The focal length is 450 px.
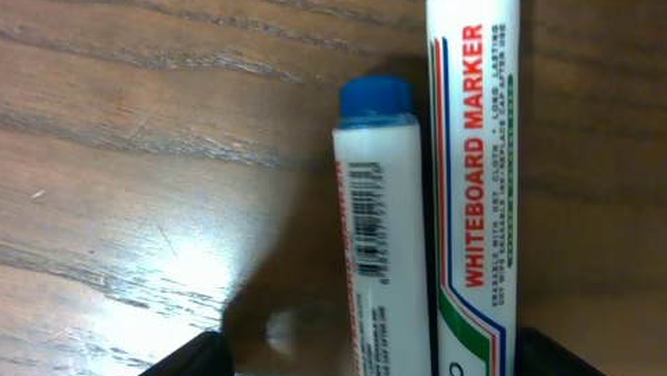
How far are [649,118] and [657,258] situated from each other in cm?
3.0

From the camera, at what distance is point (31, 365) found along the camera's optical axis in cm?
11.0

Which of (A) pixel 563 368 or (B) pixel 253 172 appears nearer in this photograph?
(A) pixel 563 368

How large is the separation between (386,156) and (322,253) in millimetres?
32

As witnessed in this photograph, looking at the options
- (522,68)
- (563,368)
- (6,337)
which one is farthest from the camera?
(6,337)

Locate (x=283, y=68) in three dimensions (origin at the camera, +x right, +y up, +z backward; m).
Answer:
(-0.010, 0.025, -0.095)

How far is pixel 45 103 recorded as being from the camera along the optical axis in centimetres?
10.1

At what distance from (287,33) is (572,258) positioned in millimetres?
76

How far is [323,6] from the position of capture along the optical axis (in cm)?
9.2

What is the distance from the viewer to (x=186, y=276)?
103mm

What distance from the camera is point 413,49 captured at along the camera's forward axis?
9.2 cm

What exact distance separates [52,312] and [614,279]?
127 millimetres

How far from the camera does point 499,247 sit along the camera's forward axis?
3.14 inches

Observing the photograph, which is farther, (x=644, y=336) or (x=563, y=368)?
(x=644, y=336)

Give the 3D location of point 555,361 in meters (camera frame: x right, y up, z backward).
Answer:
(0.037, -0.029, -0.071)

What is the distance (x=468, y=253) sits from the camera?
3.17 inches

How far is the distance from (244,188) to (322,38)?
0.04 m

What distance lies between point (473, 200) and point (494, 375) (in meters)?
0.03

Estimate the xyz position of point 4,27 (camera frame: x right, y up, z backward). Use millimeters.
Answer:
(-69, 34, -100)

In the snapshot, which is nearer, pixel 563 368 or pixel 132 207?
pixel 563 368

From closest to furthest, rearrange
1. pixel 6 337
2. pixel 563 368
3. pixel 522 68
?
1. pixel 563 368
2. pixel 522 68
3. pixel 6 337

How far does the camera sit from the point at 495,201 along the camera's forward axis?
0.08 m

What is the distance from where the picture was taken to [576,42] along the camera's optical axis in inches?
3.43
